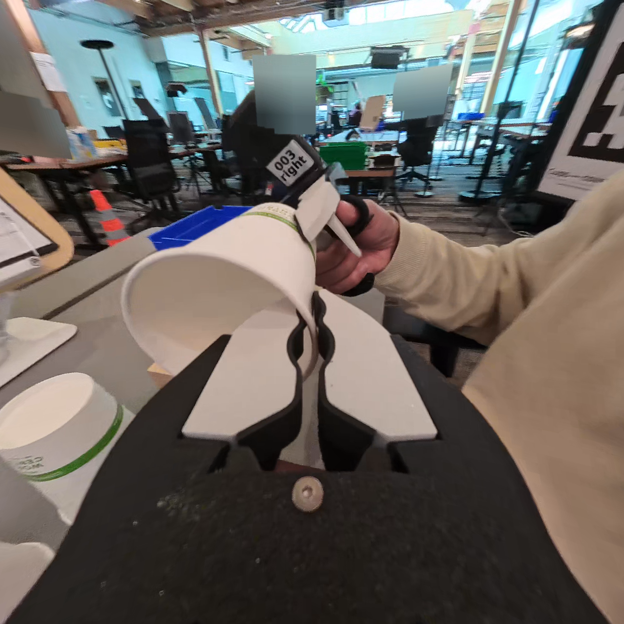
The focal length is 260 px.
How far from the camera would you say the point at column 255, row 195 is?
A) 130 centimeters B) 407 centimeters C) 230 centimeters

C) 230 centimeters

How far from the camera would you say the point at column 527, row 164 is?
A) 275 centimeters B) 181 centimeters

A) 275 centimeters

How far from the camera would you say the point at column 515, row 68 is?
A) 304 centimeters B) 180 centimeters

A) 304 centimeters

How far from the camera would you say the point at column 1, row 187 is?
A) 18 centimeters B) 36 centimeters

B) 36 centimeters

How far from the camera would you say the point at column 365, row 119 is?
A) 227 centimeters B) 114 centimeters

A) 227 centimeters

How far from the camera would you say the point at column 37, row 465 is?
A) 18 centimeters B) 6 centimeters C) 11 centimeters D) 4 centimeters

A) 18 centimeters

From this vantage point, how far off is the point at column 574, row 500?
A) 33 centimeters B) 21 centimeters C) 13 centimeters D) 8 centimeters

B) 21 centimeters

